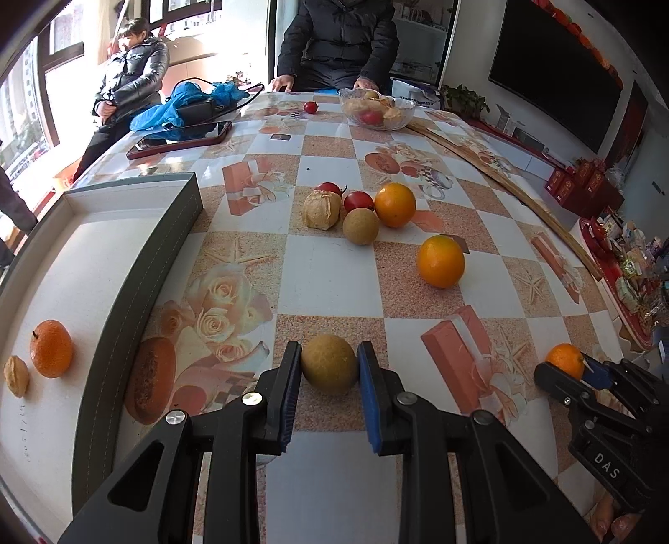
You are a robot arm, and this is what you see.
Is the surface at x=282, y=482 out past 5 centimeters from the camera? Format: JSON
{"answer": true}
Could you figure out which of the surface at x=356, y=70 and the surface at x=287, y=227 is farther away? Format: JSON
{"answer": "surface at x=356, y=70"}
State how much farther from the camera the surface at x=537, y=219 is than the surface at x=301, y=336. In centimeters, please. Format: JSON
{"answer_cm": 11}
which is deeper the surface at x=216, y=309 or the surface at x=386, y=244
Format: JSON
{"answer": "surface at x=386, y=244"}
